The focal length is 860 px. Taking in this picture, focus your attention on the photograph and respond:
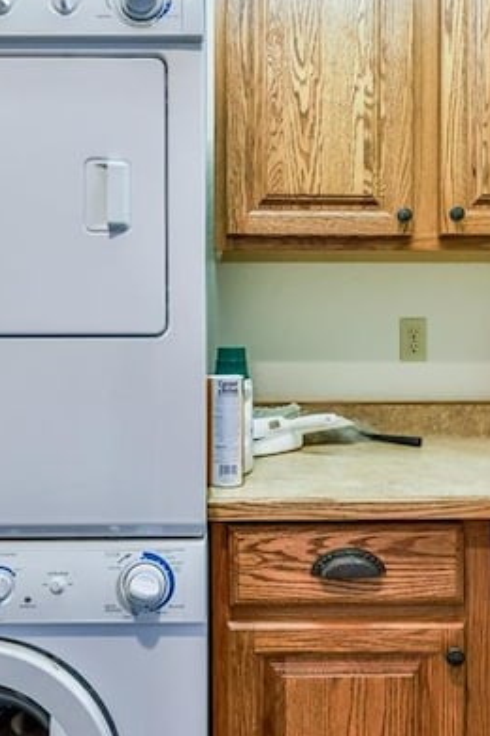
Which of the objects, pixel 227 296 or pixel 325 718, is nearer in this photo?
pixel 325 718

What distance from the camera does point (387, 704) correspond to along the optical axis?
5.22 ft

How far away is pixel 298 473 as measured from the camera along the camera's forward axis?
5.88ft

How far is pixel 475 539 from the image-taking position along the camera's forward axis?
160cm

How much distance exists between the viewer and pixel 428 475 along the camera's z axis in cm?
177

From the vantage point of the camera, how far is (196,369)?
140 cm

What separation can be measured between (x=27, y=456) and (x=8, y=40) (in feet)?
2.17

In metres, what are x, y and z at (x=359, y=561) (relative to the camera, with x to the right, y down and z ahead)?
(0.21, 0.35, 1.58)

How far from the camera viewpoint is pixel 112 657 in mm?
1385

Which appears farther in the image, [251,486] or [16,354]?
[251,486]

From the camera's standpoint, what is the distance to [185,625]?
139 centimetres

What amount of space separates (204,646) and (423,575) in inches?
17.5

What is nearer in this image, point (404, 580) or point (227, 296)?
point (404, 580)

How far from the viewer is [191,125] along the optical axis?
4.46 feet

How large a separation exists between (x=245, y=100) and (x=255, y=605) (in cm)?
110

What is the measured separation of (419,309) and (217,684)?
116 centimetres

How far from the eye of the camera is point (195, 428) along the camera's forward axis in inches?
55.1

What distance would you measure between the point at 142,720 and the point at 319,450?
32.8 inches

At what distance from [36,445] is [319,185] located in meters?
0.94

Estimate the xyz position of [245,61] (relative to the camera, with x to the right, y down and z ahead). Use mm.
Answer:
(1, -696, 1924)

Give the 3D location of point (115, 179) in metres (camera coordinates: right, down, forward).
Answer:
(-0.21, -0.30, 1.35)

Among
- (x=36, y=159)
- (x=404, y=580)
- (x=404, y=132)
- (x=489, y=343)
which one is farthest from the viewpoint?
(x=489, y=343)

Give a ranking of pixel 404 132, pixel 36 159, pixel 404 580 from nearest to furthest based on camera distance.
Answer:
1. pixel 36 159
2. pixel 404 580
3. pixel 404 132
